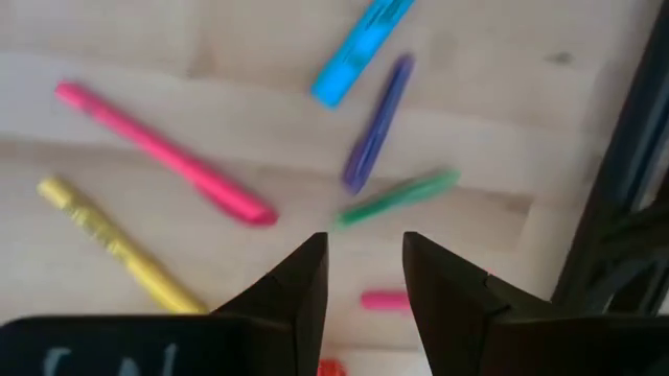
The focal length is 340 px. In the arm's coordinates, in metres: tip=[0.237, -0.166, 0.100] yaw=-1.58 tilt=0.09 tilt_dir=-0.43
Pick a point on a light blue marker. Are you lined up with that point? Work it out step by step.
Light blue marker: at (345, 67)
Where the gripper would land: (346, 175)
Gap right in the image ≈ -0.003 m
Gap up in the image ≈ 0.065 m
Image right, in the arm's axes = (cos(yaw), sin(yaw)) = (cos(-1.58), sin(-1.58)) = (-0.009, -1.000)
Image up, in the arm's axes = (-sin(yaw), cos(yaw)) = (1.000, -0.009)
Move = gap right · image right + gap up · image up = -0.003 · (-0.009, -1.000) + 0.065 · (1.000, -0.009) = (0.065, 0.002) m
Goal = tip + move = (0.237, -0.166) + (0.065, 0.002) = (0.302, -0.164) m
Length of the move = √(0.065² + 0.002²) = 0.065 m
Lined up (within 0.02 m)? 0.065 ≥ 0.02, so no
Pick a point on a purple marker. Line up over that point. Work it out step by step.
Purple marker: at (368, 146)
Where the gripper would land: (346, 175)
Gap right in the image ≈ 0.013 m
Gap up in the image ≈ 0.018 m
Image right, in the arm's axes = (cos(yaw), sin(yaw)) = (cos(-1.58), sin(-1.58)) = (-0.009, -1.000)
Image up, in the arm's axes = (-sin(yaw), cos(yaw)) = (1.000, -0.009)
Move = gap right · image right + gap up · image up = 0.013 · (-0.009, -1.000) + 0.018 · (1.000, -0.009) = (0.018, -0.013) m
Goal = tip + move = (0.237, -0.166) + (0.018, -0.013) = (0.255, -0.179) m
Length of the move = √(0.018² + (-0.013)²) = 0.022 m
Lined up already (within 0.02 m)? 0.022 ≥ 0.02, so no
